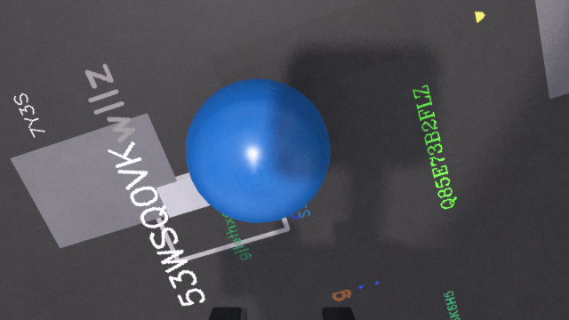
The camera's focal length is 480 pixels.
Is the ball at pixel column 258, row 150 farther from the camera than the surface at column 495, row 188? no
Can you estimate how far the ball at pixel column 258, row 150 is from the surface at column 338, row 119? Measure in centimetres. 7.6
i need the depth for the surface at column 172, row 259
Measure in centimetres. 28.3
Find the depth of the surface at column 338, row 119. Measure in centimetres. 25.4
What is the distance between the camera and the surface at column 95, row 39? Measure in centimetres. 24.0
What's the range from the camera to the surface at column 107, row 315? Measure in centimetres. 29.7
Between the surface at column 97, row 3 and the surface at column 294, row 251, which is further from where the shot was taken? surface at column 294, row 251
